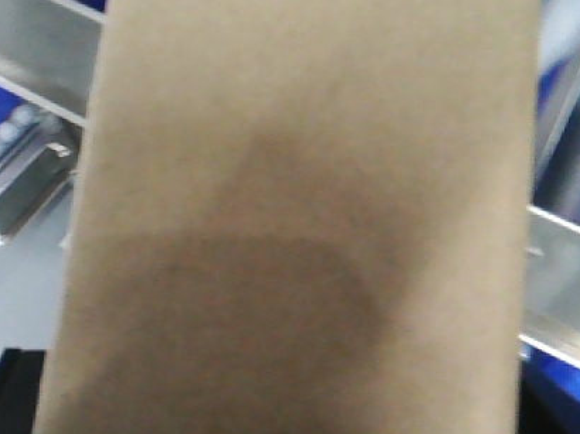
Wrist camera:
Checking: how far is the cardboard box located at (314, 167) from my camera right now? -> 80 mm
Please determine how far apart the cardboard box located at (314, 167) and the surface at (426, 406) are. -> 29 mm
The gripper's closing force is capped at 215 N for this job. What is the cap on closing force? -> The closing force is capped at 215 N.
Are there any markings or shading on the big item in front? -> No print, just darker shadows
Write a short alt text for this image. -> A brown object close to a wrist camera hides most of a blurry background.
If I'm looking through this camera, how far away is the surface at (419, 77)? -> 81 mm
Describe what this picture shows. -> A plain brown cardboard-like surface fills most of the view, with blurry grey and metallic items and patches of blue behind it.
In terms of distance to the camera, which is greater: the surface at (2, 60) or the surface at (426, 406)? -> the surface at (2, 60)
